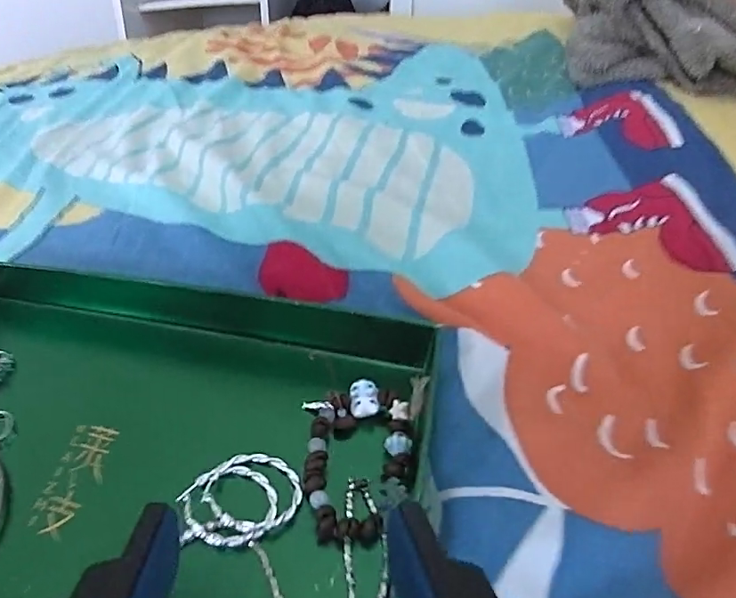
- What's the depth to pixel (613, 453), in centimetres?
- Around 21.7 centimetres
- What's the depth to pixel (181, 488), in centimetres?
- Around 21.5 centimetres
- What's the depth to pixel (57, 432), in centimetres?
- Around 23.0 centimetres
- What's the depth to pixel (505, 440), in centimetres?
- Around 22.6 centimetres
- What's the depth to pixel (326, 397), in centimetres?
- Around 25.7 centimetres
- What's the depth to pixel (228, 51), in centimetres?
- Around 71.0 centimetres
